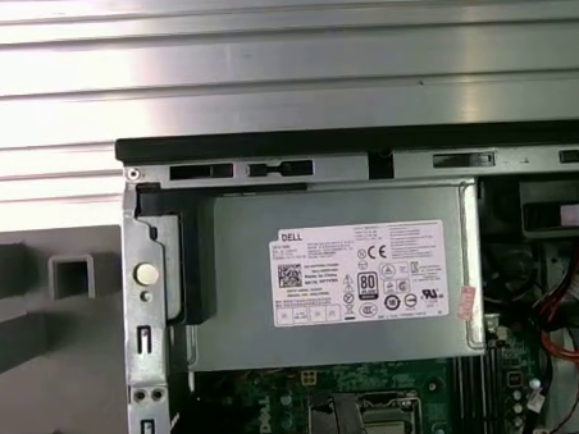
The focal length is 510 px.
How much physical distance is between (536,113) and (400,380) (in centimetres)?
22.8

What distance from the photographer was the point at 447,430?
14.04 inches

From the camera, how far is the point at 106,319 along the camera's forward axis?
375 millimetres

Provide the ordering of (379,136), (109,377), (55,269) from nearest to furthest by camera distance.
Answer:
(379,136) → (55,269) → (109,377)

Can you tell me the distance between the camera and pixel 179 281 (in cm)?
21.2

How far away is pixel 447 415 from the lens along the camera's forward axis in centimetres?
35.7

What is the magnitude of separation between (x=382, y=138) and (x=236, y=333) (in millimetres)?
105

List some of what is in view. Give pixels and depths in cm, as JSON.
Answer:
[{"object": "power-supply box", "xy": [331, 289], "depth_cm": 22.3}]

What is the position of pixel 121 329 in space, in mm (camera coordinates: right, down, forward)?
(-124, 83, 375)

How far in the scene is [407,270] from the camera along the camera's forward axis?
223 mm

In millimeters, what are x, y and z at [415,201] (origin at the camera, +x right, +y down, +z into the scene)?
(56, -7, 223)

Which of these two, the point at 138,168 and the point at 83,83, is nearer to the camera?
the point at 138,168

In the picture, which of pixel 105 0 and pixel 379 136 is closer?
pixel 379 136

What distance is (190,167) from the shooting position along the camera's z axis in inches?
8.46

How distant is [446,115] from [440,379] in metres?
0.196

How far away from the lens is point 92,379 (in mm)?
374

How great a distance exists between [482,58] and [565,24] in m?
0.072

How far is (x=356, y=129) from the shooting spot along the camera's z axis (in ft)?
0.699
